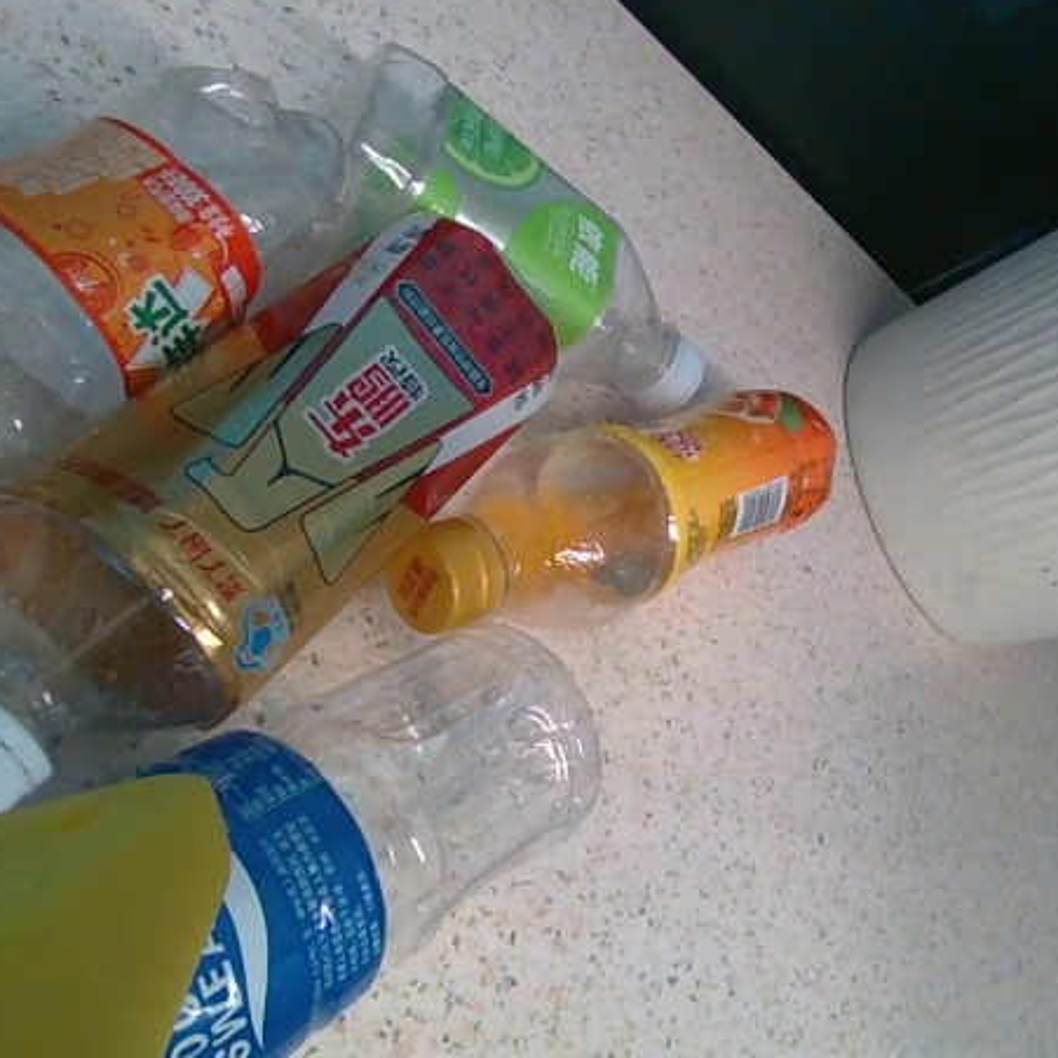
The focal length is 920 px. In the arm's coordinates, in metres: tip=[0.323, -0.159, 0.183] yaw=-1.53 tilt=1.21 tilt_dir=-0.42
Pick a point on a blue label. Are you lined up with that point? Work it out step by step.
Blue label: at (294, 951)
Where the gripper would land if lowered vertically: (68, 913)
Gap right in the image: about 0.019 m
Gap up in the image: about -0.008 m
Image right, in the arm's axes = (cos(yaw), sin(yaw)) = (cos(-1.53), sin(-1.53)) = (0.041, -0.999)
Image up, in the arm's axes = (-sin(yaw), cos(yaw)) = (0.999, 0.041)
Move = gap right * image right + gap up * image up = 0.019 * (0.041, -0.999) + (-0.008) * (0.999, 0.041) = (-0.007, -0.019) m
Target = tip + move = (0.323, -0.159) + (-0.007, -0.019) = (0.316, -0.178) m
Length of the move = sqrt((-0.007)^2 + (-0.019)^2) = 0.02025 m
Lined up (within 0.02 m)? 0.02025 >= 0.02, so no
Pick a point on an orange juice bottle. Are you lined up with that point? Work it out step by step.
Orange juice bottle: at (592, 517)
Where the gripper would land if lowered vertically: (68, 913)
Gap right in the image: about 0.090 m
Gap up in the image: about 0.111 m
Image right, in the arm's axes = (cos(yaw), sin(yaw)) = (cos(-1.53), sin(-1.53)) = (0.041, -0.999)
Image up, in the arm's axes = (-sin(yaw), cos(yaw)) = (0.999, 0.041)
Move = gap right * image right + gap up * image up = 0.090 * (0.041, -0.999) + 0.111 * (0.999, 0.041) = (0.115, -0.085) m
Target = tip + move = (0.323, -0.159) + (0.115, -0.085) = (0.438, -0.244) m
Length of the move = sqrt(0.115^2 + (-0.085)^2) = 0.143 m
Lined up (within 0.02 m)? 0.143 >= 0.02, so no
